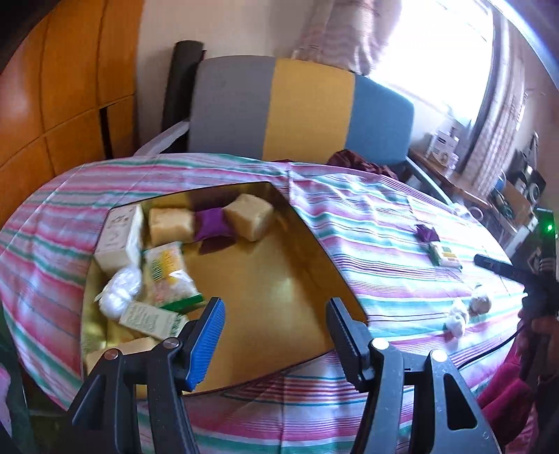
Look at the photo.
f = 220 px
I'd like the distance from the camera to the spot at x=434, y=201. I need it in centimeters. 57.6
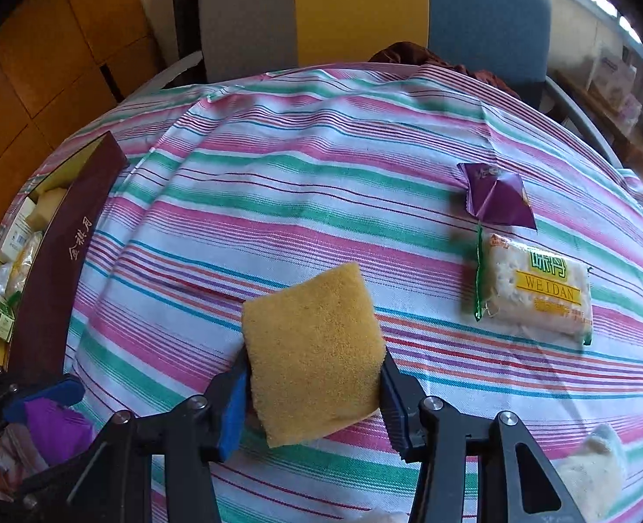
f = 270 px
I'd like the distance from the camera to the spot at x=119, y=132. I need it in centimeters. 31.7
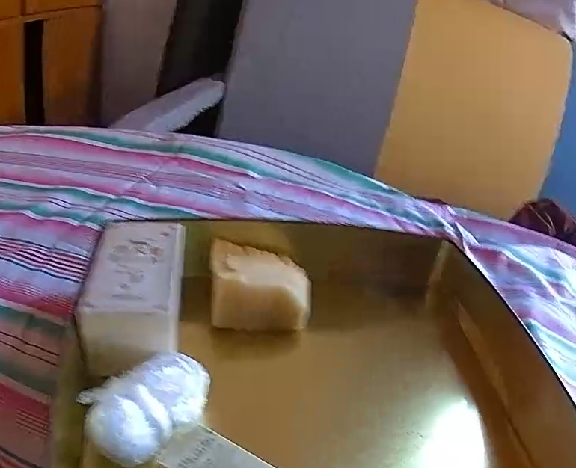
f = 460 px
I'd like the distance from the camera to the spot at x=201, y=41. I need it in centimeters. 106.0
